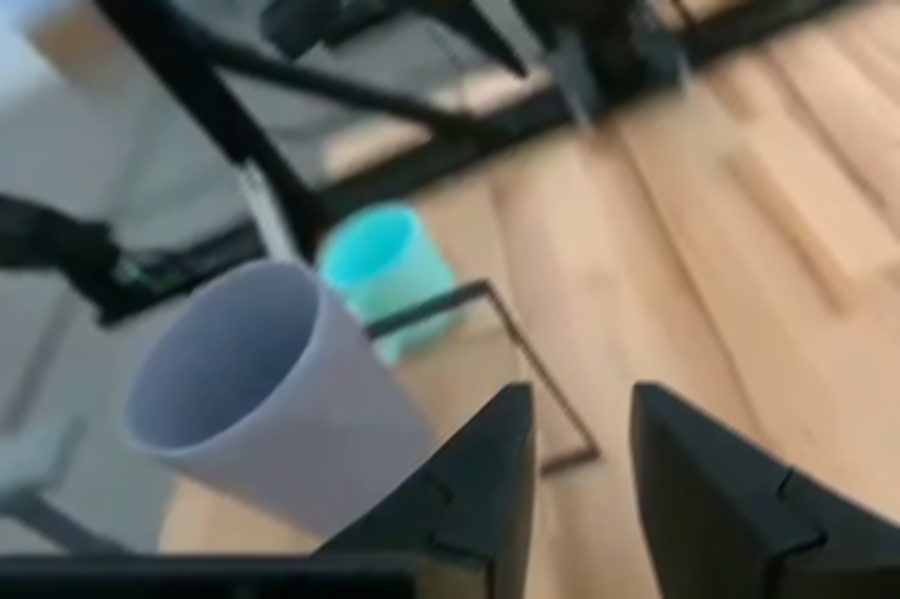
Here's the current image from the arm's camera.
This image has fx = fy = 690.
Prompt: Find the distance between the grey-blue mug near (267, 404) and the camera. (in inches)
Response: 8.8 in

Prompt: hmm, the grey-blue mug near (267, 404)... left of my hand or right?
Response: left

